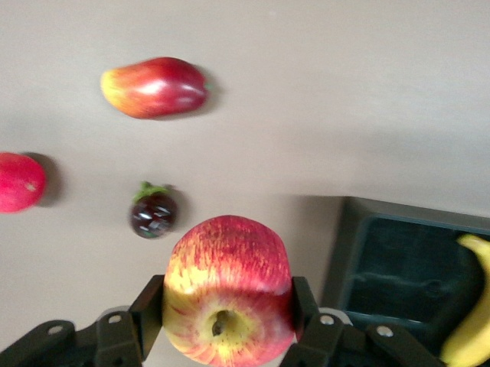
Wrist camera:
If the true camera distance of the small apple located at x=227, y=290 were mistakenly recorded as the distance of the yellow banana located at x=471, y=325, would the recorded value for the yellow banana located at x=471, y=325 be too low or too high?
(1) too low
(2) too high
(1) too low
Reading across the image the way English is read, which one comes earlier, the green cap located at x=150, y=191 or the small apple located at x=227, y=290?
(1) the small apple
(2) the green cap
(2) the green cap
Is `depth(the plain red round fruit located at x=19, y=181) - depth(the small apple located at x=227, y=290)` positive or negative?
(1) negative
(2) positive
(2) positive
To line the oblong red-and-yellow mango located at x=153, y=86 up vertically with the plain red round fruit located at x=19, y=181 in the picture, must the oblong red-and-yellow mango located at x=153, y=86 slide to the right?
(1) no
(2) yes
(1) no
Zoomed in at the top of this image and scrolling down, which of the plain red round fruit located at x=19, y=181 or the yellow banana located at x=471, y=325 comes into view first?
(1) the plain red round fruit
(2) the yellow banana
(1) the plain red round fruit
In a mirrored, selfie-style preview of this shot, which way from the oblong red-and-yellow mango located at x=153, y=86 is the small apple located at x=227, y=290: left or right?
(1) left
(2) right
(1) left
